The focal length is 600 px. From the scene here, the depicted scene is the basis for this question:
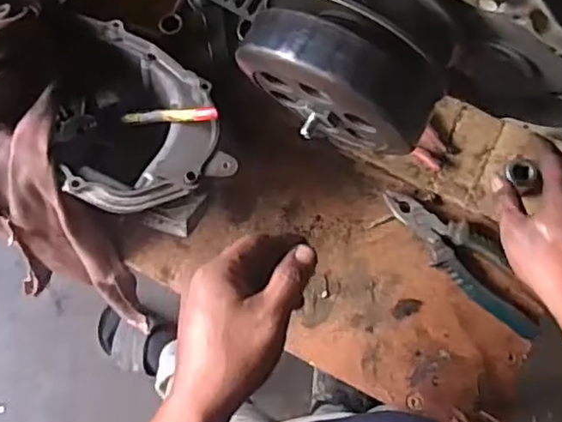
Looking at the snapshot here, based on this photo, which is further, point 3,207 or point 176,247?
point 176,247

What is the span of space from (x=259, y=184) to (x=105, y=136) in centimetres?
15.7

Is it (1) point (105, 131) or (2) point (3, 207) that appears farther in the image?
(1) point (105, 131)

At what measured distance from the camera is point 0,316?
1284 millimetres

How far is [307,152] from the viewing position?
1.937ft

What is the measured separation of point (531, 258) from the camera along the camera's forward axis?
469mm

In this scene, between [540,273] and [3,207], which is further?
[3,207]

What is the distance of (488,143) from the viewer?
0.589 metres

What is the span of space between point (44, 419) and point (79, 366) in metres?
0.108

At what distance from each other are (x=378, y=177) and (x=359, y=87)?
0.305m

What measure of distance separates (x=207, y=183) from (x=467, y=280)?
0.249m

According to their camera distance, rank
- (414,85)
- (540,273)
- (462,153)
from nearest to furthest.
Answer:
(414,85) → (540,273) → (462,153)

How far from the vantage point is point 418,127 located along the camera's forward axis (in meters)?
0.338

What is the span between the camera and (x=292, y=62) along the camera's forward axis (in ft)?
0.983

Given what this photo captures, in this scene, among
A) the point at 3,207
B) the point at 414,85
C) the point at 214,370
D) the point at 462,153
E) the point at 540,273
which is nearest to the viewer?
the point at 414,85

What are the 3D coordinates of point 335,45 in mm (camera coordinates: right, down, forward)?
(28, -83, 290)

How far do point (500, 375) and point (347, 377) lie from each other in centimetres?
13.6

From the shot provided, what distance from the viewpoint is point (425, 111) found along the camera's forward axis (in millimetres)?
336

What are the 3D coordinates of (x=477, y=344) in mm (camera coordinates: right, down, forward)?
(178, 115, 566)

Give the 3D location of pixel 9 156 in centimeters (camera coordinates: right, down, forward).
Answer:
(-21.4, -4.7, 48.2)

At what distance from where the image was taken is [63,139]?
1.938 feet

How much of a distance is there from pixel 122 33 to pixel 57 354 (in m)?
0.884

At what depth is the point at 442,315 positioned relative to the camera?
571 mm
